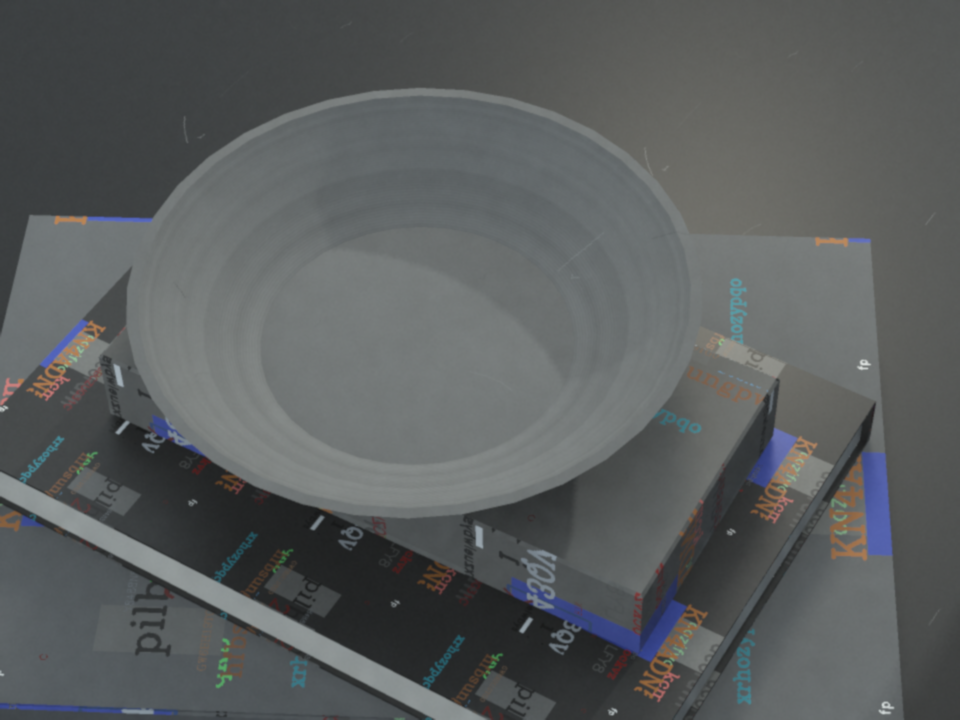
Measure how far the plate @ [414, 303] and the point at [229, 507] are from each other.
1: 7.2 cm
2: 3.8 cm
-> 1: 7.2 cm
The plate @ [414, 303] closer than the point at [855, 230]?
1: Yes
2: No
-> 1: Yes
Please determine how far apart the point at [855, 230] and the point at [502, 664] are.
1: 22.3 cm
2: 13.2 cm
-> 1: 22.3 cm
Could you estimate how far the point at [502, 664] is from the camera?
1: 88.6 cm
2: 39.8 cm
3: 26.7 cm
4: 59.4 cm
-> 4: 59.4 cm
